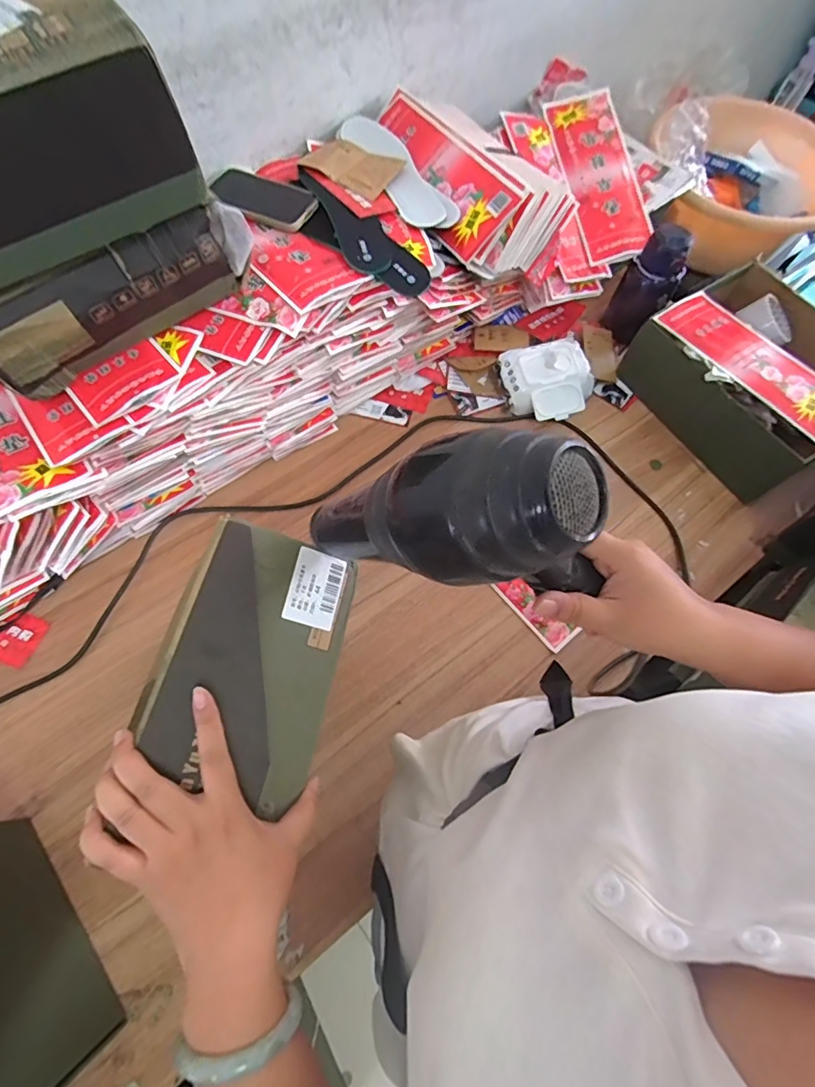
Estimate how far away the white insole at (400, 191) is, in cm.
73.9
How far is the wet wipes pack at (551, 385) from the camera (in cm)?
83.6
